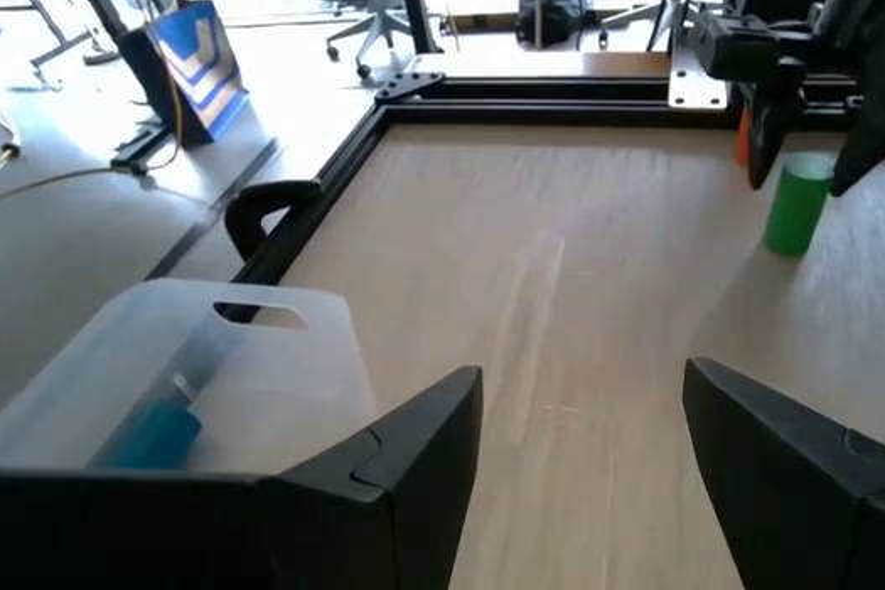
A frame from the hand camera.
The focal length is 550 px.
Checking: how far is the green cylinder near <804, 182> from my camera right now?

Roughly 33.3 cm.

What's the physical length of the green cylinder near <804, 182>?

6.9 cm or so.

